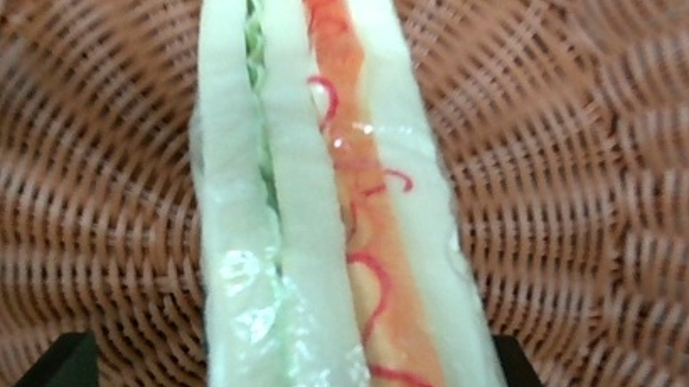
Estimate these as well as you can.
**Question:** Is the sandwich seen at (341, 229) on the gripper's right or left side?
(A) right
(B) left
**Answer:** A

